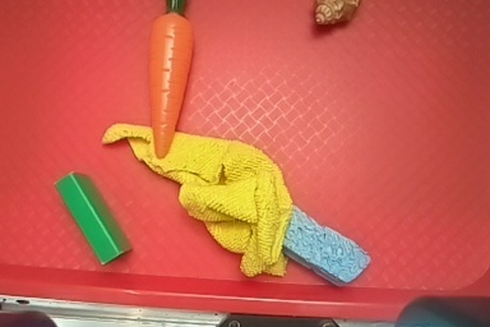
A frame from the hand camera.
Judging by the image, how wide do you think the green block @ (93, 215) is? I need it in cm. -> Around 2.2 centimetres.
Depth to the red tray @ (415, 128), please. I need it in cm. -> Around 28.7 centimetres.
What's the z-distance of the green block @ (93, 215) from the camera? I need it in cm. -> Around 25.9 centimetres.
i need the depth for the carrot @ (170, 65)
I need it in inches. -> Around 10.7 inches.
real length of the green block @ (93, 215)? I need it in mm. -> Around 60 millimetres.
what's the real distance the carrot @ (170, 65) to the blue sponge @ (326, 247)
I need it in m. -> Around 0.152 metres.
